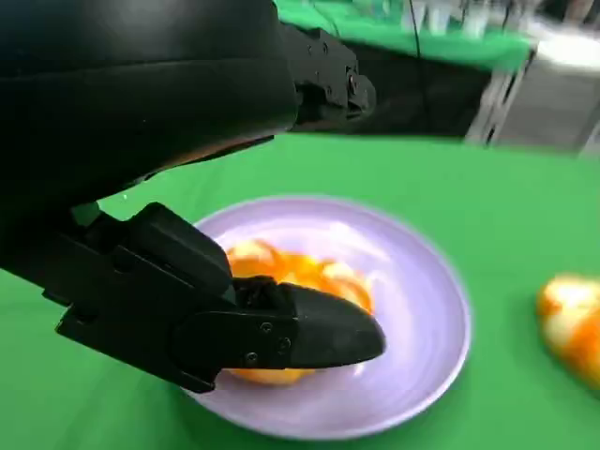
proximity winner the surface at (247, 208) vs the surface at (440, 359) - the surface at (440, 359)
proximity winner the surface at (369, 403) vs the surface at (381, 281) - the surface at (369, 403)
proximity winner the surface at (269, 204) vs the surface at (430, 341) - the surface at (430, 341)
straight-line distance the surface at (440, 359) to the surface at (381, 281) - 8 centimeters
spatial distance the surface at (369, 403) to the surface at (247, 208) - 18 centimeters
